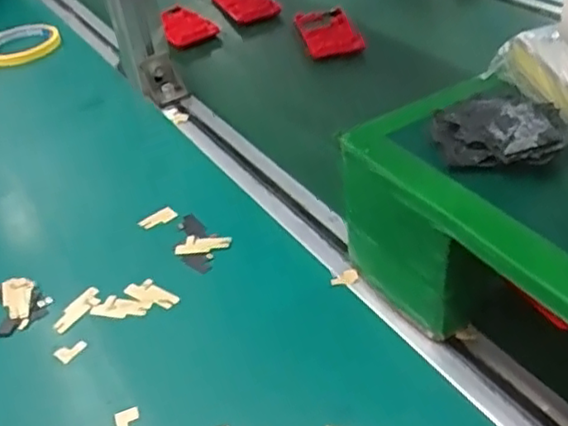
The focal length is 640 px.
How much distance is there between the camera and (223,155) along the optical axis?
0.569m

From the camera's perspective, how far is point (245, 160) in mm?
555

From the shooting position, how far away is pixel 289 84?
761 mm

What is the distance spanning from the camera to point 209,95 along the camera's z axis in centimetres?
74.3

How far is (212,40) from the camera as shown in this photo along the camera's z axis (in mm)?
755

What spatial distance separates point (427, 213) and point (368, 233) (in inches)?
3.31

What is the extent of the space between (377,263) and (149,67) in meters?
0.339

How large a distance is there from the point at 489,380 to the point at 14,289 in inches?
12.98

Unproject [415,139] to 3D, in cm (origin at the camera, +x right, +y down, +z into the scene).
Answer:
(7.7, -4.3, 37.5)

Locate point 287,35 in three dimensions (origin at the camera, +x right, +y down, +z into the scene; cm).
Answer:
(0.4, -20.8, 75.8)

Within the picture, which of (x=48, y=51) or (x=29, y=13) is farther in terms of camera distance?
(x=29, y=13)

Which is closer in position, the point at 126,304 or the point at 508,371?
the point at 508,371

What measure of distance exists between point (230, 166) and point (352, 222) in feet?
0.577

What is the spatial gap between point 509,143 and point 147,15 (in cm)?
42.0

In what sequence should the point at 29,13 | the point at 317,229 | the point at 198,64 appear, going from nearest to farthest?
the point at 317,229 < the point at 198,64 < the point at 29,13

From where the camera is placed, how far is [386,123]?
382mm

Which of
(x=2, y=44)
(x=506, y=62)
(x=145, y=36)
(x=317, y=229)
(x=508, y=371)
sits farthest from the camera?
(x=2, y=44)

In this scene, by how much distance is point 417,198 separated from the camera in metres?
0.332

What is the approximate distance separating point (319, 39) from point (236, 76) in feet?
0.368

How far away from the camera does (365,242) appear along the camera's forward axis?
1.367 feet

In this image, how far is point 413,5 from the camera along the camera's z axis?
0.862 metres

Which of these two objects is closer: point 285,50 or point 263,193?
point 263,193

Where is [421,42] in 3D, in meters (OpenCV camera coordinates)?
(0.183, -0.227, 0.858)
